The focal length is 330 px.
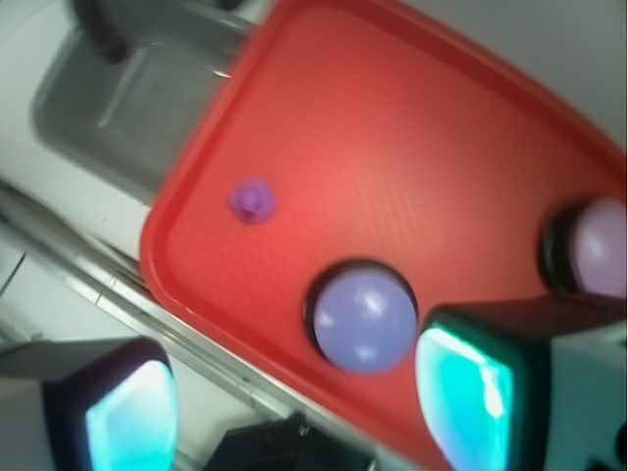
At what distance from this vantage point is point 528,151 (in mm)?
247

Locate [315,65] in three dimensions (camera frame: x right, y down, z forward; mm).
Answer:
(14, -142, 259)

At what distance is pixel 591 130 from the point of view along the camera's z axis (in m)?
0.235

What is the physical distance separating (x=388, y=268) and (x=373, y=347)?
0.058m

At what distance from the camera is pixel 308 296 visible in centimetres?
24.7

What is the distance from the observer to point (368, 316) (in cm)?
21.8

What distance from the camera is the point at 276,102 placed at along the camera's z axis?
0.259 metres

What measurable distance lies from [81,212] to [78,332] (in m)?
0.101

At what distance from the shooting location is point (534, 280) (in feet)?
0.794

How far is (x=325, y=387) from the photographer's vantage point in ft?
0.800

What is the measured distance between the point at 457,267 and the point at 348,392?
12.8 cm

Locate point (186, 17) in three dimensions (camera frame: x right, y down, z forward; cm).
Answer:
(-10.1, -20.2, 28.0)

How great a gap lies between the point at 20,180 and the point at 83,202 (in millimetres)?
74

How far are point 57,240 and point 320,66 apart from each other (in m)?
0.262

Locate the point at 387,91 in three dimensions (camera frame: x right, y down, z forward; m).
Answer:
(0.072, -0.120, 0.256)

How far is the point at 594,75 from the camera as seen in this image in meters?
0.244

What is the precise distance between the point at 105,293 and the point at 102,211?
7.1 cm

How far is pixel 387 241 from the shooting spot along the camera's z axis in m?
0.250
